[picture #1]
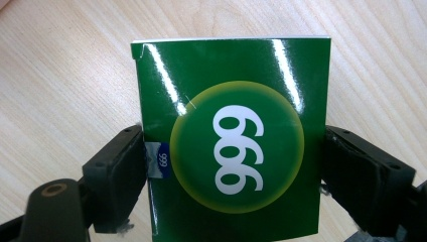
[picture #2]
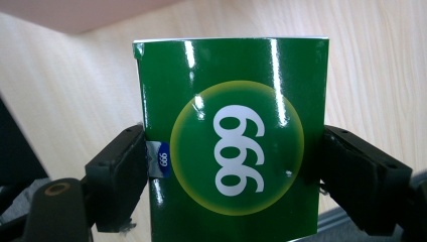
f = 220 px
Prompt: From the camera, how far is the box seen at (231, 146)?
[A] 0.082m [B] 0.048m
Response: [A] 0.082m

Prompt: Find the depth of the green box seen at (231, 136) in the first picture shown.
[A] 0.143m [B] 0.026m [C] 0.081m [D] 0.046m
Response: [C] 0.081m

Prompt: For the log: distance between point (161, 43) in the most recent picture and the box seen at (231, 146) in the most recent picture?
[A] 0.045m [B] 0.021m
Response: [A] 0.045m

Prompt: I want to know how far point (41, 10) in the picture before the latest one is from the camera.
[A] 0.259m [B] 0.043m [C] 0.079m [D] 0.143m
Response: [D] 0.143m

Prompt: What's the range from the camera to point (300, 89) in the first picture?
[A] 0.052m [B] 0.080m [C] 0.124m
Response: [B] 0.080m

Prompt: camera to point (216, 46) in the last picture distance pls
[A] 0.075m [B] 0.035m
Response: [A] 0.075m

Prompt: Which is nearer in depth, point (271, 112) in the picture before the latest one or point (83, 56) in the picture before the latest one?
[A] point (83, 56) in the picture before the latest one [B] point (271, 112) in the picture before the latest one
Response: [B] point (271, 112) in the picture before the latest one

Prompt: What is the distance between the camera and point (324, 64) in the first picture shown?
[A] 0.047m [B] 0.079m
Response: [B] 0.079m

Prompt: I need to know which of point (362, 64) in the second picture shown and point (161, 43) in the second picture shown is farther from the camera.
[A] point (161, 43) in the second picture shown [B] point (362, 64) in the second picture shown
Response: [B] point (362, 64) in the second picture shown

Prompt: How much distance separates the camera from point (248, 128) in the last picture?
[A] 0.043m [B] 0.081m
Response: [B] 0.081m

